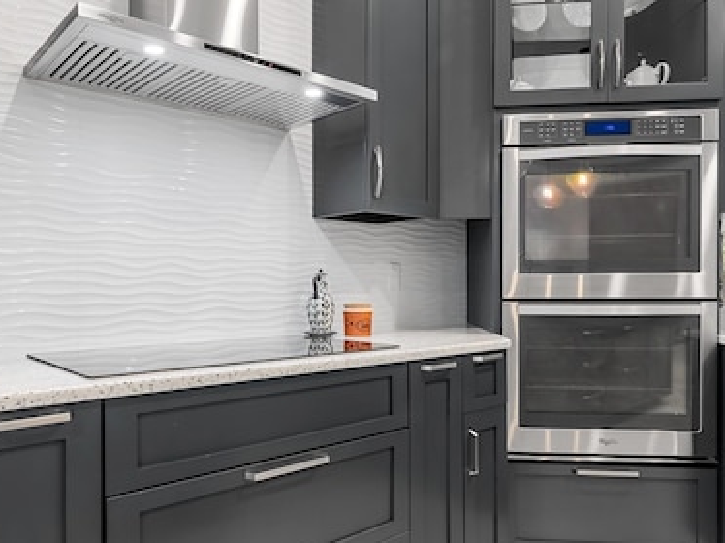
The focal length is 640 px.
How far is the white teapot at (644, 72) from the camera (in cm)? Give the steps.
Edges: (625, 75), (670, 74)
True size ≈ 17.9 cm
Size in pixels = √((670 − 625)² + (75 − 74)²) = 45 px
Depth = focal length × true size / size in pixels = 640 × 17.9 / 45 = 254.6 cm
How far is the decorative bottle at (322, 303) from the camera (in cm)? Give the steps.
Edges: (321, 268), (320, 337)
True size ≈ 25.5 cm
Size in pixels = √((321 − 320)² + (337 − 268)²) = 69 px
Depth = focal length × true size / size in pixels = 640 × 25.5 / 69 = 236.5 cm
